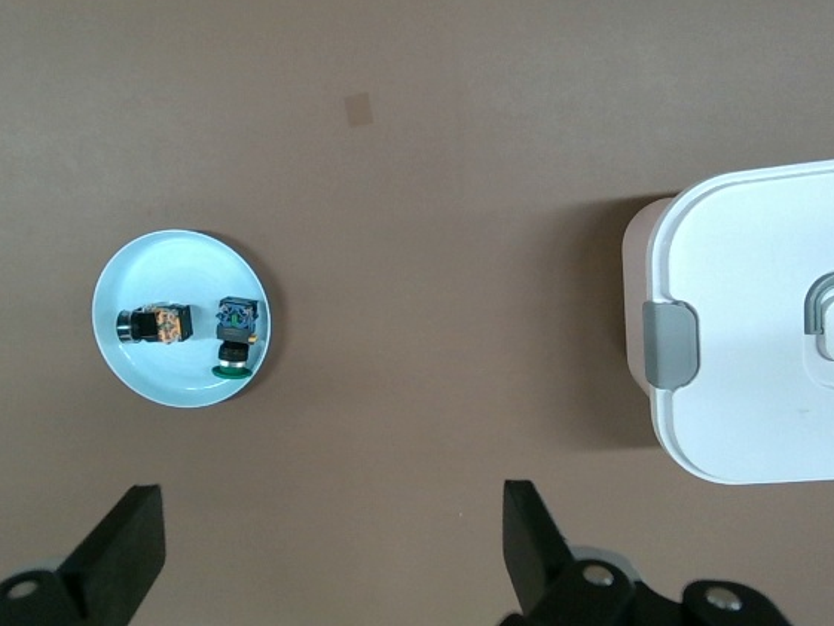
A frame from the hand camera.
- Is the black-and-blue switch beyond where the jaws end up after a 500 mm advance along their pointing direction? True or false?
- false
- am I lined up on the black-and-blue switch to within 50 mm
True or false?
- false
